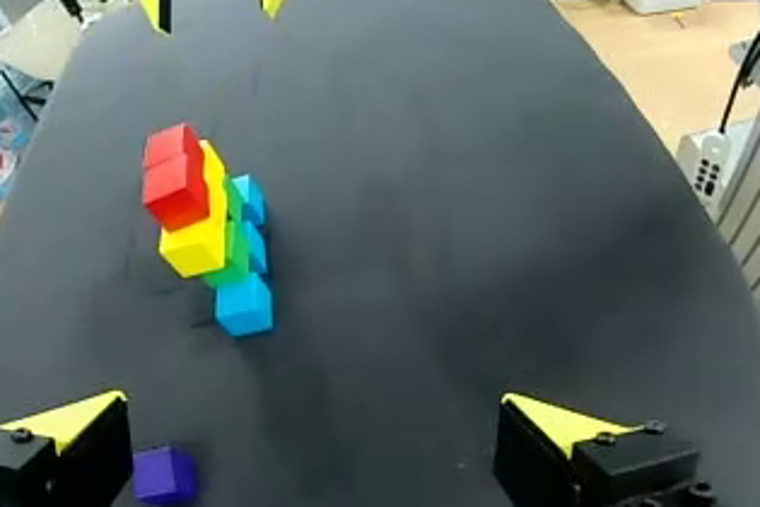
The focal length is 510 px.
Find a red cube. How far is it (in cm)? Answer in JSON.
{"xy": [177, 182], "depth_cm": 28.7}
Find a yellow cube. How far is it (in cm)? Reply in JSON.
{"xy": [199, 247], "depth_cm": 29.9}
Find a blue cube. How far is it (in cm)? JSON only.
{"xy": [242, 307], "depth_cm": 32.9}
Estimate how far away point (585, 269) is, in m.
0.30
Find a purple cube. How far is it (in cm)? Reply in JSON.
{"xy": [160, 471], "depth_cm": 27.2}
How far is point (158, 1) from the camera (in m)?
0.38
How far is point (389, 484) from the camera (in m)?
0.26
